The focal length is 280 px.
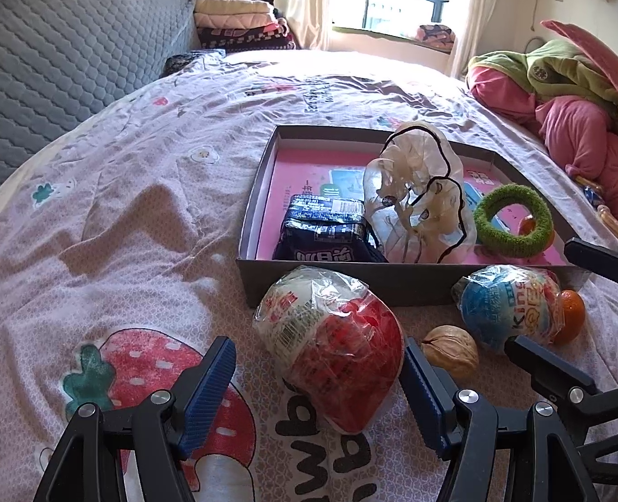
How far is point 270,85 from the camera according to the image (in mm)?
535

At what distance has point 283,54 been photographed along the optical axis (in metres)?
1.08

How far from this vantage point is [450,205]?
17.1 centimetres

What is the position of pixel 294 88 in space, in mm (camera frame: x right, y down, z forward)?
(-34, -349, 523)

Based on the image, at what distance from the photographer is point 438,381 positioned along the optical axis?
0.08 meters

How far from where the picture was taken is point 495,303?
0.387ft

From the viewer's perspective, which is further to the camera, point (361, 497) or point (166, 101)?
point (166, 101)

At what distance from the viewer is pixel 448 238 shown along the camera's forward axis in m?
0.17

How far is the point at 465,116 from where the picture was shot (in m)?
0.50

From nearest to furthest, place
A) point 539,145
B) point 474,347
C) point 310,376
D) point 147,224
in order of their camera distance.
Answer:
point 310,376
point 474,347
point 147,224
point 539,145

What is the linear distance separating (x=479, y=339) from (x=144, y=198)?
0.27 m

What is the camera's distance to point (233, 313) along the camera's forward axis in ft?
0.50

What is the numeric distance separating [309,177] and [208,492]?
261 mm

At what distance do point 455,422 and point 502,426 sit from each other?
0.02 m

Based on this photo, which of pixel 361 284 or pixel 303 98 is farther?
pixel 303 98

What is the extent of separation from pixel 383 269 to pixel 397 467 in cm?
10.2

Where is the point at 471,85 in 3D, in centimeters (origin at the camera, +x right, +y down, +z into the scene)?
(59.9, -63.6, 78.2)

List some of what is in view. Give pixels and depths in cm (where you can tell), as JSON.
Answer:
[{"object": "green fuzzy ring", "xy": [516, 220]}, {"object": "blue packet", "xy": [327, 229], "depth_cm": 16.3}, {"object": "crumpled plastic bag", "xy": [417, 202], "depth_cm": 18.4}, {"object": "dark box", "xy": [427, 275], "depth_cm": 14.5}, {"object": "red wrapped toy egg", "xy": [336, 346], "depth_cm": 9.2}]
